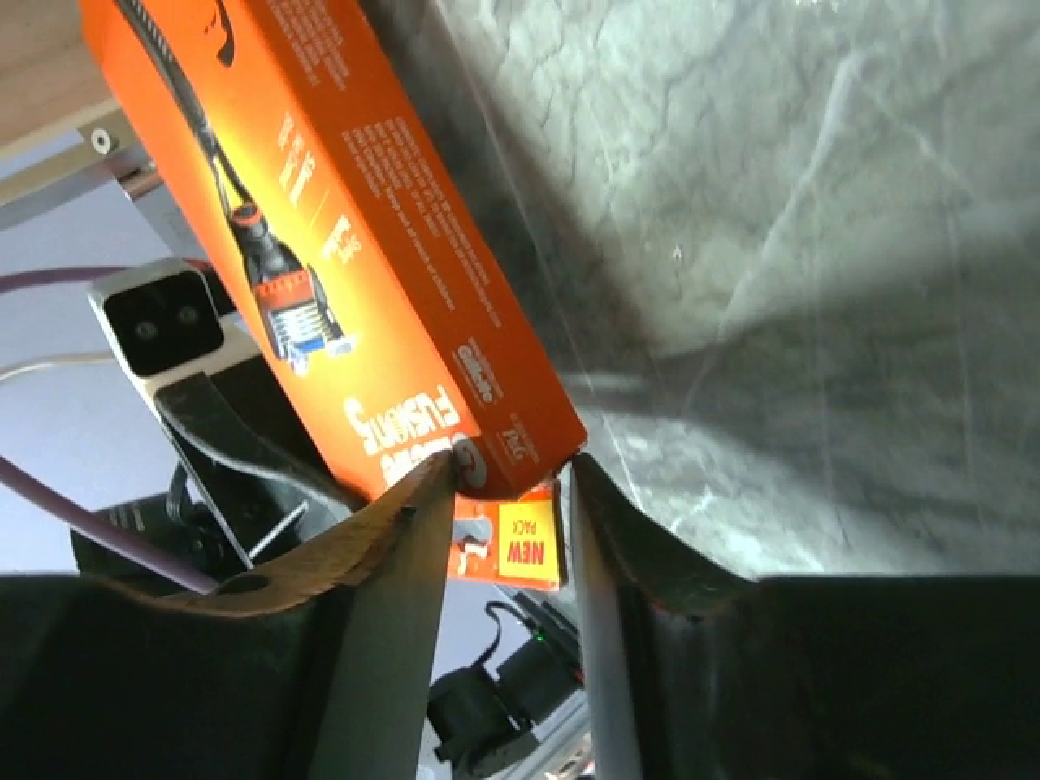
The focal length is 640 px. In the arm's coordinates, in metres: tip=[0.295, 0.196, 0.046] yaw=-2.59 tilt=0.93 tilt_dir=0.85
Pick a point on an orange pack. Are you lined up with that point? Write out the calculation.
Orange pack: pixel (272, 114)
Going straight down, the gripper lands at: (509, 466)
Gap right in the image ≈ -0.081 m
Gap up in the image ≈ 0.046 m
Image right, in the arm's axes = (cos(yaw), sin(yaw)) = (cos(-2.59), sin(-2.59)) = (-0.852, -0.524)
Image up, in the arm's axes = (-sin(yaw), cos(yaw)) = (0.524, -0.852)
Move = gap right × image right + gap up × image up = -0.081 × (-0.852, -0.524) + 0.046 × (0.524, -0.852) = (0.093, 0.003) m
New position = tip + move = (0.295, 0.196) + (0.093, 0.003) = (0.388, 0.199) m
Length of the move = √(0.093² + 0.003²) = 0.093 m
Lined up (within 0.02 m)? 0.093 ≥ 0.02, so no
